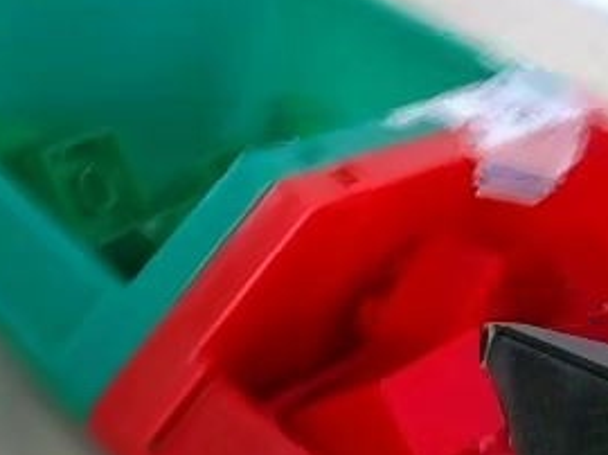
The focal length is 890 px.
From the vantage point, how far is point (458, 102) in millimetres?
252

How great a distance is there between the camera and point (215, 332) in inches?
6.94

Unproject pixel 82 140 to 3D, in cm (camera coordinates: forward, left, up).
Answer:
(25.1, 6.4, 2.5)

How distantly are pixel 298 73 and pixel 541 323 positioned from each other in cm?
13.2

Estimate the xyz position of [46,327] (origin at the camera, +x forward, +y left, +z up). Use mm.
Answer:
(193, 58, -22)

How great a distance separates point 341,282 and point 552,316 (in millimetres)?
78

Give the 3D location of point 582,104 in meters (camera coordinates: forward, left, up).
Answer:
(0.275, -0.078, 0.035)

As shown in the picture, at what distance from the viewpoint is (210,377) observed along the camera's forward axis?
0.177 m

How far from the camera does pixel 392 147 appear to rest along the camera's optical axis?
0.215 metres

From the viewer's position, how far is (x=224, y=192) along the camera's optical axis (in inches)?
7.41

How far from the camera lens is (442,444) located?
6.46 inches

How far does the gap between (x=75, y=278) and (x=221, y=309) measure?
39 millimetres

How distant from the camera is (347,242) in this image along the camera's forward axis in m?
0.197

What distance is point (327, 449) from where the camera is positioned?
0.181 metres

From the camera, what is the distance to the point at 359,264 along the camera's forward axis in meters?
0.206
